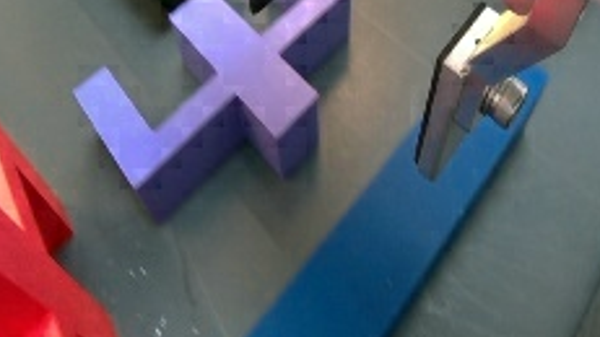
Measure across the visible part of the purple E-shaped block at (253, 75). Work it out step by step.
Physical size ≈ 15.2 cm
Opposite edges: (119, 161), (349, 15)
Apparent size = sqrt((349 - 119)^2 + (161 - 15)^2) = 272 px
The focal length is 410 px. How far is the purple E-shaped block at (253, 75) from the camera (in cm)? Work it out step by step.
Distance from the camera = focal length * physical size / apparent size = 410 * 15.2 / 272 = 22.9 cm
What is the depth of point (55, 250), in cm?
21.2
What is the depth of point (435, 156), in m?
0.134
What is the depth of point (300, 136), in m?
0.221
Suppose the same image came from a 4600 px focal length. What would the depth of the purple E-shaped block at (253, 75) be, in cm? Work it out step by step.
Distance from the camera = focal length * physical size / apparent size = 4600 * 15.2 / 272 = 257.1 cm
